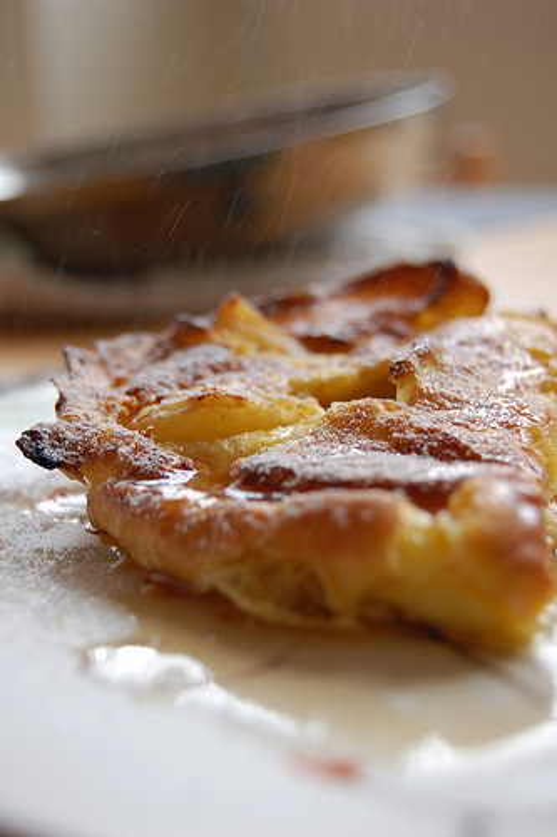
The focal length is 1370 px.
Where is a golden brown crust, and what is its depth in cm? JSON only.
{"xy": [330, 454], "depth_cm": 31.5}
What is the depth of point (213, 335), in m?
0.41
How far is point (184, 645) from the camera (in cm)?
28.2
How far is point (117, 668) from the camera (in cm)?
27.5
